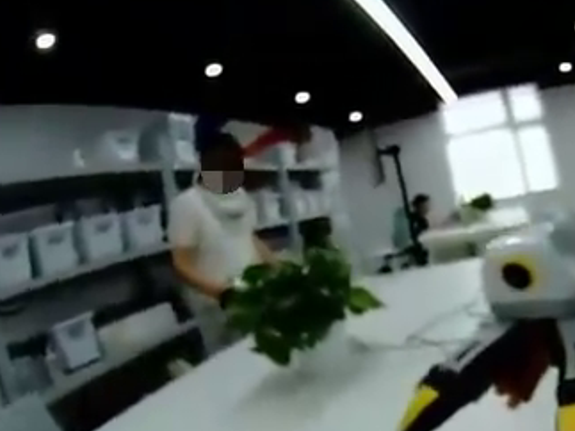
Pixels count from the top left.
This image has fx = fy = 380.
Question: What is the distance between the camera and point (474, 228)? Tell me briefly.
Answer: 10.0 feet from the camera.

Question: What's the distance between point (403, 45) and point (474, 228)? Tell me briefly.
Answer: The distance is about 5.8 feet.

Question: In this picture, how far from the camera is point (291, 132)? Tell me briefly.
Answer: That's 14.0 feet.

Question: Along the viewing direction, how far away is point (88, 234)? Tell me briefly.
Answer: Close to 6.5 feet.

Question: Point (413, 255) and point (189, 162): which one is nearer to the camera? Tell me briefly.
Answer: Point (413, 255) is closer to the camera.

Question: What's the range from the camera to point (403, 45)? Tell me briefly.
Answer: It's about 9.7 feet away.

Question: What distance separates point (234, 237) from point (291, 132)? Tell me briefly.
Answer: Roughly 9.0 feet.

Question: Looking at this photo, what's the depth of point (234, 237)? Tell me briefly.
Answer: Estimated at 5.7 feet.

